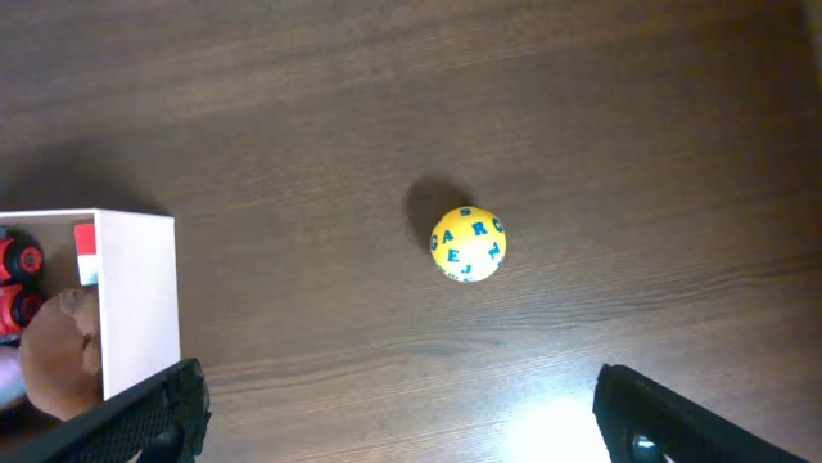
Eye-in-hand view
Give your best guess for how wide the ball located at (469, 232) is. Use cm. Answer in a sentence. The ball located at (469, 232) measures 6.3 cm across.
